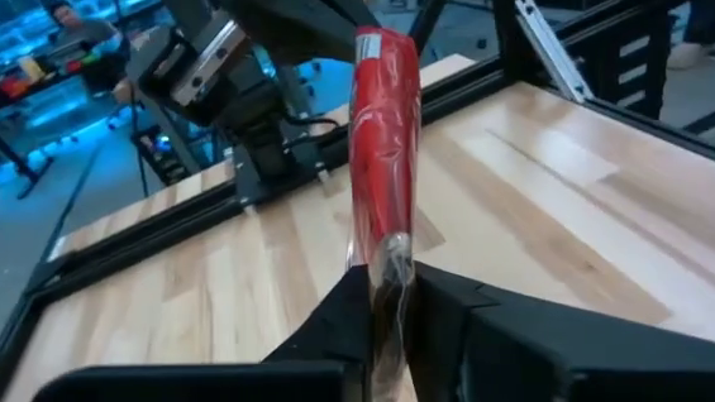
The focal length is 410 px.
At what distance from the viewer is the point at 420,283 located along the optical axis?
0.087 meters

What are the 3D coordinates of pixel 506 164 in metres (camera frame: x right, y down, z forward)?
(0.170, -0.041, 0.474)

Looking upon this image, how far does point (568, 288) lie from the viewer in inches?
12.61

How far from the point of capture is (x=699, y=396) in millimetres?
35

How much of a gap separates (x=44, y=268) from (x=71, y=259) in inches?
1.65

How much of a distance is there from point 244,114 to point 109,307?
284mm

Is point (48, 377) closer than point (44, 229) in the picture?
Yes

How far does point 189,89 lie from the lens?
0.402 metres

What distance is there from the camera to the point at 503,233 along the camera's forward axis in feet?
1.275

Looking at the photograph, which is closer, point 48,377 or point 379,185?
point 379,185

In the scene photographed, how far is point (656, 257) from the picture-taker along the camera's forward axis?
32.3cm

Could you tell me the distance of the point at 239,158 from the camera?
625 mm

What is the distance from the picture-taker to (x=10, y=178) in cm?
351.6

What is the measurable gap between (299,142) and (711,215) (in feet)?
1.367

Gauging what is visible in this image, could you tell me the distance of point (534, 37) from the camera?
565mm

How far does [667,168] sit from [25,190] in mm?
4462

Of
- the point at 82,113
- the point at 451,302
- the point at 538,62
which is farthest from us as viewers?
the point at 82,113

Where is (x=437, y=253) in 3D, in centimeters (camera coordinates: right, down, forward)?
(7.6, 5.0, 39.2)

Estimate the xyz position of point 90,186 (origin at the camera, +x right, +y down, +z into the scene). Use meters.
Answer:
(-2.079, -0.113, 3.107)

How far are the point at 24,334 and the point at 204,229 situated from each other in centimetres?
24.2

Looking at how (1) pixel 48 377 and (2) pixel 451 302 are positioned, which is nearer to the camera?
(2) pixel 451 302

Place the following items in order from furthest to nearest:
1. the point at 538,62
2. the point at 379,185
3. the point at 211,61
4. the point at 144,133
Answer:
1. the point at 144,133
2. the point at 538,62
3. the point at 211,61
4. the point at 379,185

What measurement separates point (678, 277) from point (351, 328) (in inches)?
13.37
